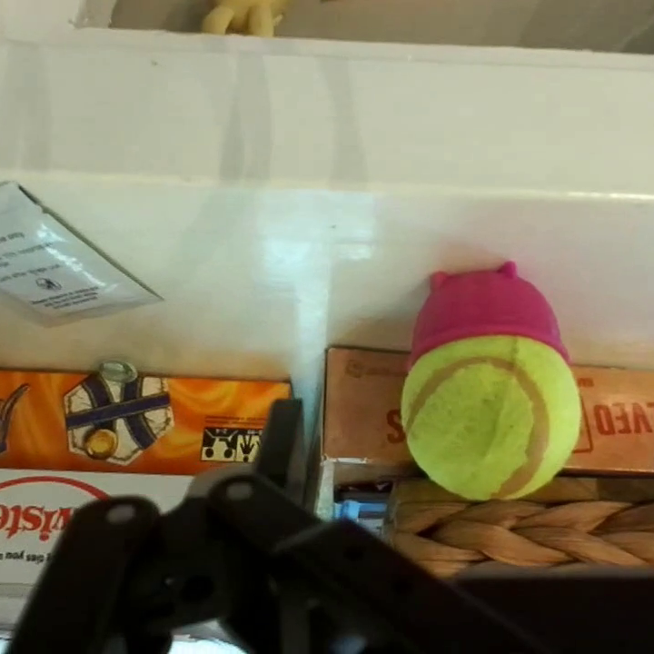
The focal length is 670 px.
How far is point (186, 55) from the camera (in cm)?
23.9
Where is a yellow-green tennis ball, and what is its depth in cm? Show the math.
Position in the image: (491, 416)
Edge pixels: (404, 425), (579, 409)
Size in pixels = √((579 − 404)² + (425 − 409)²) = 176 px
Physical size ≈ 6.1 cm
Distance = focal length × physical size / size in pixels = 670 × 6.1 / 176 = 23.2 cm
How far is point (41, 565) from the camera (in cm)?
28.6
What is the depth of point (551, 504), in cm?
27.2
